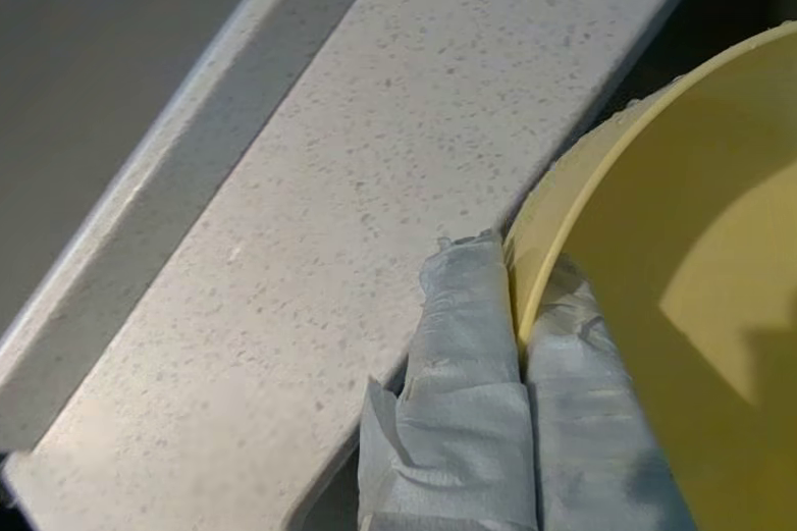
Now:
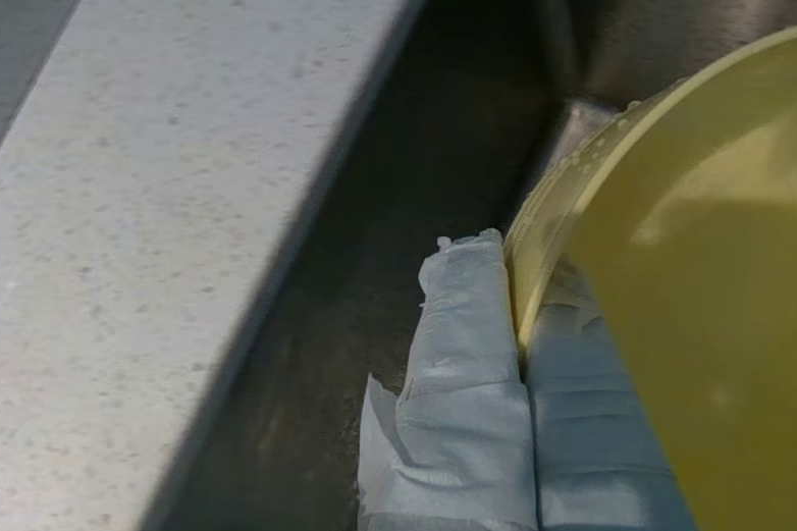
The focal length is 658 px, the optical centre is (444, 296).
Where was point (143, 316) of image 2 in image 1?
[404, 229]
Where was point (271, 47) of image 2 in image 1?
[545, 17]
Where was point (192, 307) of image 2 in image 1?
[447, 227]
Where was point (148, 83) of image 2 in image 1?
[432, 37]
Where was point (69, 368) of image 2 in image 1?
[336, 263]
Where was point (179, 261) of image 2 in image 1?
[441, 188]
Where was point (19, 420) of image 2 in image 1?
[289, 299]
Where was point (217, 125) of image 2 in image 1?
[489, 79]
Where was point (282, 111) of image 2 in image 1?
[548, 73]
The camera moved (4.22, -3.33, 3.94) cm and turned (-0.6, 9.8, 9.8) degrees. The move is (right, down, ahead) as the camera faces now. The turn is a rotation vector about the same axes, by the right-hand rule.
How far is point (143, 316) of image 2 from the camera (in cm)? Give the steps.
In image 1: (404, 229)
Lens distortion: small
Without the rotation = (404, 229) rotated by (0.6, -9.8, -9.8) degrees = (277, 238)
Parallax in x = 277 − 143 = 134 px
Pixels from centre = 277 − 444 = -167 px
Depth = (focal length × move right − pixels from centre × move ahead) / parallax = (658 × 4.22 − (-167) × 3.94) / 134 = (2776.76 − (-657.98)) / 134 = 3434.74 / 134 = 25.6 cm
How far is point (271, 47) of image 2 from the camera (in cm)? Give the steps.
In image 1: (545, 17)
Lens distortion: small
Without the rotation = (545, 17) rotated by (0.6, -9.8, -9.8) degrees = (383, 7)
Parallax in x = 383 − 271 = 112 px
Pixels from centre = 383 − 444 = -61 px
Depth = (focal length × move right − pixels from centre × move ahead) / parallax = (658 × 4.22 − (-61) × 3.94) / 112 = (2776.76 − (-240.34)) / 112 = 3017.1 / 112 = 26.9 cm
